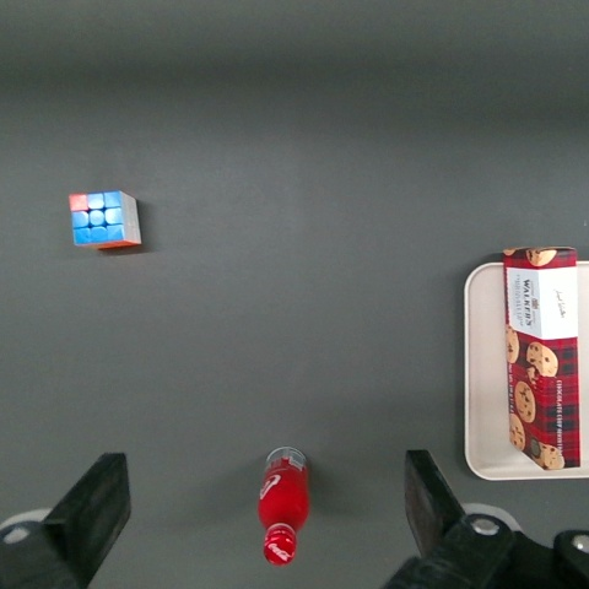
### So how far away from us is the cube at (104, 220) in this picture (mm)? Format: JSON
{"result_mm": 518}

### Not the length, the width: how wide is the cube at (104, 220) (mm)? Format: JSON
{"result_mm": 70}

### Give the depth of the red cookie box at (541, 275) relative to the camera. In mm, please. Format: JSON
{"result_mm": 481}

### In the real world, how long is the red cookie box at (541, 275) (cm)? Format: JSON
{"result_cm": 23}

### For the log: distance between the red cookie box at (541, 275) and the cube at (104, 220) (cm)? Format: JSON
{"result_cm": 46}

